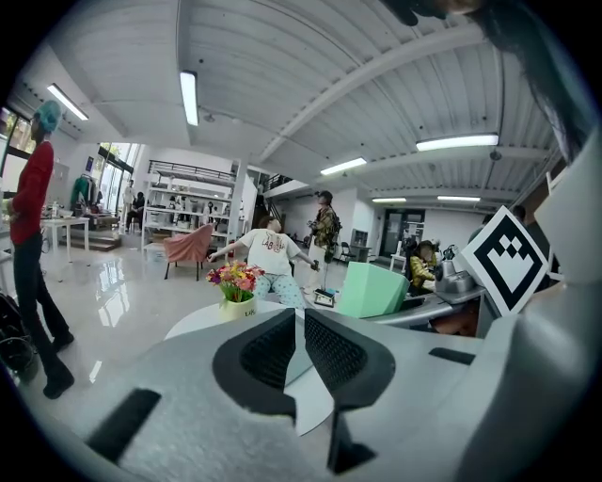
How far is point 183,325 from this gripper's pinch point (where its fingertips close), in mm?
456

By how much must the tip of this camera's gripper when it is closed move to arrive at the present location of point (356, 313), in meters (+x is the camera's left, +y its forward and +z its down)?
(-0.044, 0.008, 0.015)

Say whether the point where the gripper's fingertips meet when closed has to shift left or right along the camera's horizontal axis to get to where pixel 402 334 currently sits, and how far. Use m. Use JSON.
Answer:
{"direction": "right", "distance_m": 0.045}

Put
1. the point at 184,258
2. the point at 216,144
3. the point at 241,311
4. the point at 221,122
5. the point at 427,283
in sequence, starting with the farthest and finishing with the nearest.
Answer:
the point at 216,144
the point at 221,122
the point at 184,258
the point at 427,283
the point at 241,311

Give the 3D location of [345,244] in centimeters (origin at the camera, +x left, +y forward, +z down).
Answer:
(-149.9, 463.6, 14.4)

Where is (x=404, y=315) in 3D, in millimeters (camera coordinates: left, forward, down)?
(-79, 86, 57)

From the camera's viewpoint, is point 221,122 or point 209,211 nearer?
point 221,122

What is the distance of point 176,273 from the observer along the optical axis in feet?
6.09

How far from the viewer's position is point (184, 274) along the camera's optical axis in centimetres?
191.3

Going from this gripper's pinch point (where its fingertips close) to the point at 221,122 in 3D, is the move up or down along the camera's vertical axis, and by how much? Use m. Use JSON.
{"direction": "up", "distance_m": 2.314}

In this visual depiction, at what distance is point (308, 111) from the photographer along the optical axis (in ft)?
5.44

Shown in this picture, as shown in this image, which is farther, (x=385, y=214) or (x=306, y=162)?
(x=385, y=214)

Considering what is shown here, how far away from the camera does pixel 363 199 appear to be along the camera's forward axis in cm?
471.0

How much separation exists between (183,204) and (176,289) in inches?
79.17

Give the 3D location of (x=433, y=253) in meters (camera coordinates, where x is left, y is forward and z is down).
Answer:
(-2.061, 1.743, 0.214)

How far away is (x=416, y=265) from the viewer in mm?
1685

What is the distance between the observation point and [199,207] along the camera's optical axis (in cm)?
275.8

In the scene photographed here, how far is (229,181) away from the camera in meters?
2.98

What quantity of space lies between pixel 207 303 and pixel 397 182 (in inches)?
200.05

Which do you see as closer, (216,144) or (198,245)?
(198,245)

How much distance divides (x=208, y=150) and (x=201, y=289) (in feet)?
10.78

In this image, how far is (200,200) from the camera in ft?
9.12

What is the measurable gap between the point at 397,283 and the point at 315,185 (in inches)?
196.89

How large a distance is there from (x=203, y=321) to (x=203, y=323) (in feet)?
0.04

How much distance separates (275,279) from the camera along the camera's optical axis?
3.703 ft

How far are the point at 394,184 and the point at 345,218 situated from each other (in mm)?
1938

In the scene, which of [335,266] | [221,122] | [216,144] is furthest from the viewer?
[335,266]
